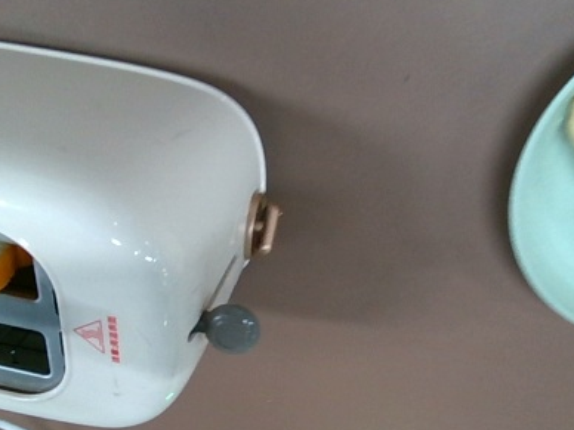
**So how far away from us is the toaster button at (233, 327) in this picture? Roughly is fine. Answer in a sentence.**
The toaster button at (233, 327) appears at a camera distance of 24 cm.

